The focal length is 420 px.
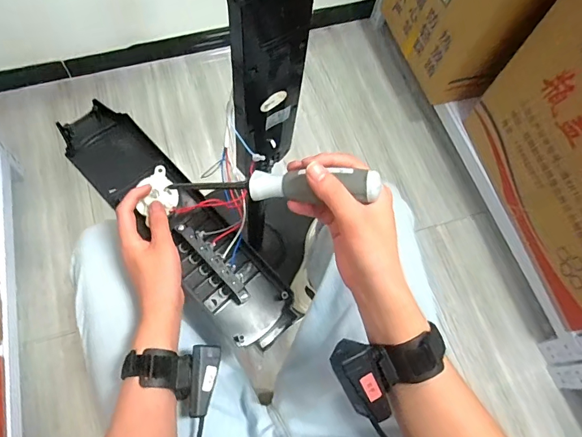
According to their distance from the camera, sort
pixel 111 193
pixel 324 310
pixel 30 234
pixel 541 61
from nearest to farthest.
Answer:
pixel 111 193
pixel 324 310
pixel 541 61
pixel 30 234

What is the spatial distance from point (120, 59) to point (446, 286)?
1227 mm

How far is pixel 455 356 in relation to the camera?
1136 millimetres

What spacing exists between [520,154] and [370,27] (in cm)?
82.8

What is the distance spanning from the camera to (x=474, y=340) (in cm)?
115.2

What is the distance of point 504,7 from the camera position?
1.024 meters

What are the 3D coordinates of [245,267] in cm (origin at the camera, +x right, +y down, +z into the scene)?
(-5.7, 6.0, 51.4)

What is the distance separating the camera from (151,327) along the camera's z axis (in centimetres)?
42.1

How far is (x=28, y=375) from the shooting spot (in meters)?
0.989

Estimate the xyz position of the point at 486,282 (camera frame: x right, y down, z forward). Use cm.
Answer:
(53.5, 17.6, 120.1)

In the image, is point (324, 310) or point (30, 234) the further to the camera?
point (30, 234)

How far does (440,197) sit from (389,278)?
3.397 feet

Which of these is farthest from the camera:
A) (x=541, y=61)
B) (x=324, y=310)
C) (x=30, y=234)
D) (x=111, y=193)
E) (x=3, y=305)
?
(x=30, y=234)

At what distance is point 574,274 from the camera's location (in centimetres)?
98.8

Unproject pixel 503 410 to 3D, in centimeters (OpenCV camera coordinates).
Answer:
(52.4, 47.5, 108.1)

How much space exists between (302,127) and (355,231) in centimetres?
109.8

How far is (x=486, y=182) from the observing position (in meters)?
1.201

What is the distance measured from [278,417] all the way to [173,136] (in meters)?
1.011

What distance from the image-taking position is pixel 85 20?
1247mm

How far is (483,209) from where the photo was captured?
4.177 ft

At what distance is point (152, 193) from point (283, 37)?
0.749 ft

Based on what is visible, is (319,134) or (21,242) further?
(319,134)

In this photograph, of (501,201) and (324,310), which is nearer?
(324,310)
